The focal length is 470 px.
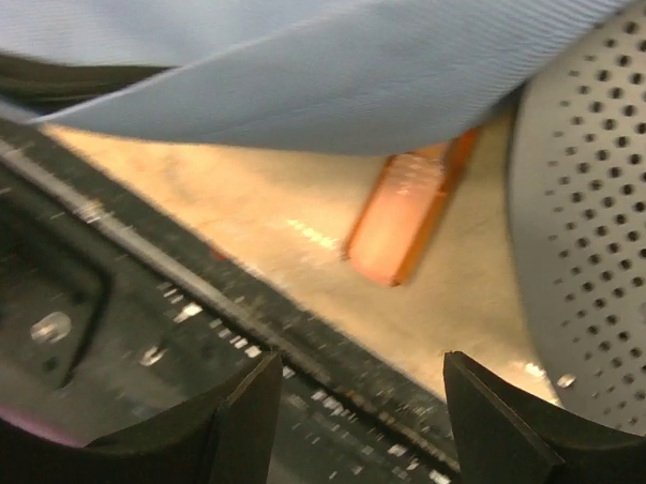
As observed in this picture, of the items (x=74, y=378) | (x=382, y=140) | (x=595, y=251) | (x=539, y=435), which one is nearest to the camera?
(x=539, y=435)

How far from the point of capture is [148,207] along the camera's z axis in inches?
8.79

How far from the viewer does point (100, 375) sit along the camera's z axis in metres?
0.243

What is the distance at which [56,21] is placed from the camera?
0.121m

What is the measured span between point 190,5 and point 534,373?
0.166 meters

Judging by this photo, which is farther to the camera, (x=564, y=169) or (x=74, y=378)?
(x=74, y=378)

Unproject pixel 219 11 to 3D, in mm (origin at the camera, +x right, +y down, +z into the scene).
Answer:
(-25, -56, 116)

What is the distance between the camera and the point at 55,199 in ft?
0.781

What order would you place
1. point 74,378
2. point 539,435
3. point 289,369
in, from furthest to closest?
1. point 74,378
2. point 289,369
3. point 539,435

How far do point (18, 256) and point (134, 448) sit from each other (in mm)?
211

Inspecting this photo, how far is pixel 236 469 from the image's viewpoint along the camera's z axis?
0.095m

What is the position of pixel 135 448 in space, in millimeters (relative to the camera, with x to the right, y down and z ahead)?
(-26, 28, 66)

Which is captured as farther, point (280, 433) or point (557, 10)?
point (280, 433)

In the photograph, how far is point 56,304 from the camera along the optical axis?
0.234 metres

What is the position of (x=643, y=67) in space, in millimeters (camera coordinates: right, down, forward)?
(101, -55, 137)

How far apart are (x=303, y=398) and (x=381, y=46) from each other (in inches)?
6.32

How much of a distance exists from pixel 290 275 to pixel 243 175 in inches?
1.87

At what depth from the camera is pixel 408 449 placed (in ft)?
0.634

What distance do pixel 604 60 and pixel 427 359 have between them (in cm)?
12.5

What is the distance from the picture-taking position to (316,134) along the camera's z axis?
111 mm

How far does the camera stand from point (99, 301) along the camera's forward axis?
0.232m

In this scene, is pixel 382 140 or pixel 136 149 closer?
pixel 382 140
